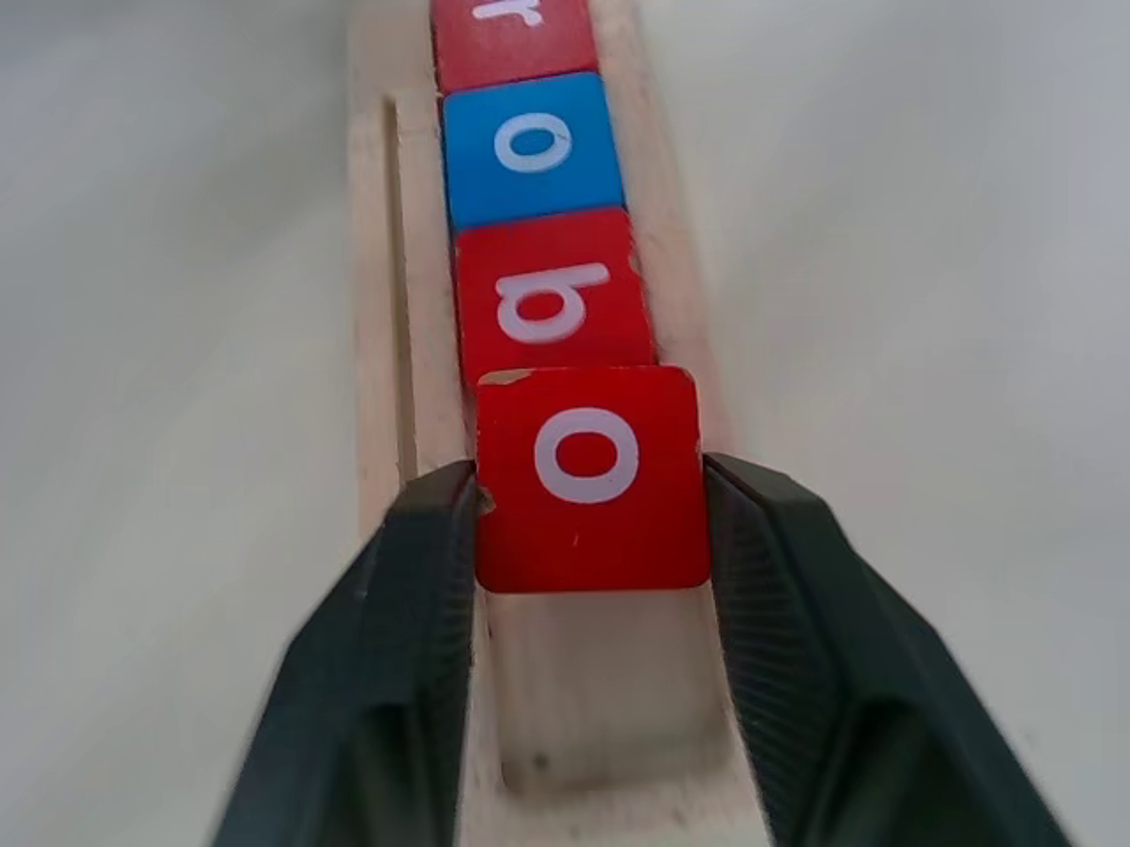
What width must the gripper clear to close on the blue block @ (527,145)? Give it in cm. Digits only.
3.1
